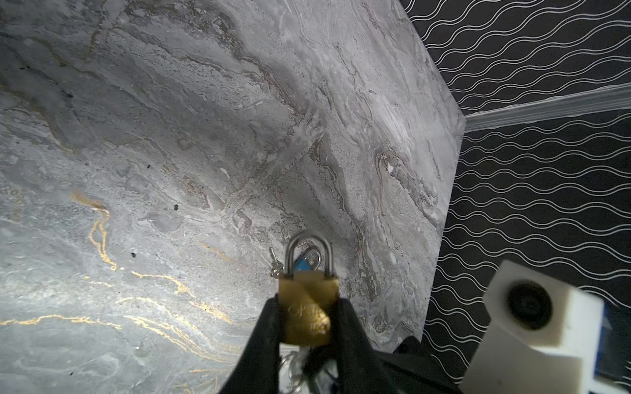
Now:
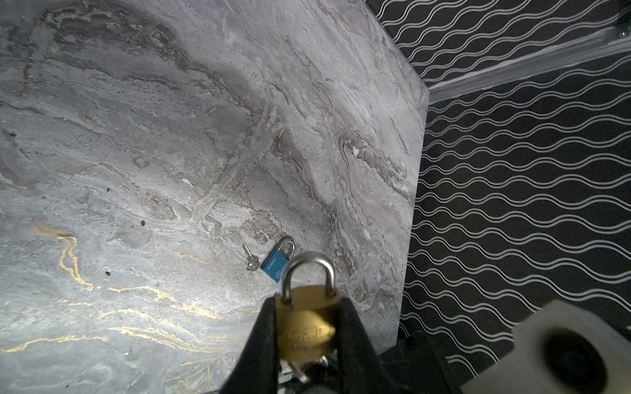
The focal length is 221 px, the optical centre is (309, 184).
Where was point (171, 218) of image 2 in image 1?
[204, 207]
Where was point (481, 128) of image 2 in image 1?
[522, 162]
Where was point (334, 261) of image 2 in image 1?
[357, 282]
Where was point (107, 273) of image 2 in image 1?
[133, 254]
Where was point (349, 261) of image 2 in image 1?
[372, 285]
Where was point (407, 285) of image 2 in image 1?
[428, 322]
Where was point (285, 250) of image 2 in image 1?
[310, 260]
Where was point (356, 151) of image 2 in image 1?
[390, 168]
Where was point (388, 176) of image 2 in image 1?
[419, 200]
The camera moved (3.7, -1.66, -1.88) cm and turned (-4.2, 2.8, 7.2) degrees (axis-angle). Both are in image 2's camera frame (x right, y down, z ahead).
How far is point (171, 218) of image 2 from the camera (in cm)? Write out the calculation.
Match in image 1: (204, 207)
Lens distortion: small
Corrected for the turn = (204, 207) rotated by (4.2, -2.8, -7.2) degrees = (194, 205)
Disparity in x = 194 - 171 = 23 px
Pixels from centre = 194 - 309 = -115 px
Depth = (focal length × move right - pixels from centre × move ahead) / disparity = (221 × 3.7 - (-115) × (-1.88)) / 23 = (817.7 - 216.2) / 23 = 601.5 / 23 = 26.2 cm
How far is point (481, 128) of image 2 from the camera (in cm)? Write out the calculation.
Match in image 1: (522, 162)
Lens distortion: small
Corrected for the turn = (522, 162) rotated by (4.2, -2.8, -7.2) degrees = (500, 122)
Disparity in x = 500 - 481 = 19 px
Pixels from centre = 500 - 309 = 191 px
Depth = (focal length × move right - pixels from centre × move ahead) / disparity = (221 × 3.7 - 191 × (-1.88)) / 19 = (817.7 - (-359.08)) / 19 = 1176.78 / 19 = 61.9 cm
